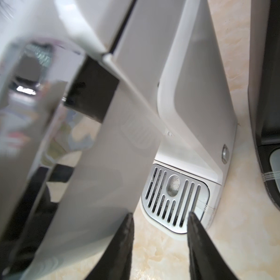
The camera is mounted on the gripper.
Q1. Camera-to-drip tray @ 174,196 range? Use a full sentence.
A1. The drip tray @ 174,196 is at a depth of 22.2cm.

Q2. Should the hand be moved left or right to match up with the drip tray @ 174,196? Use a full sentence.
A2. Relative to the end effector, the drip tray @ 174,196 falls on the right.

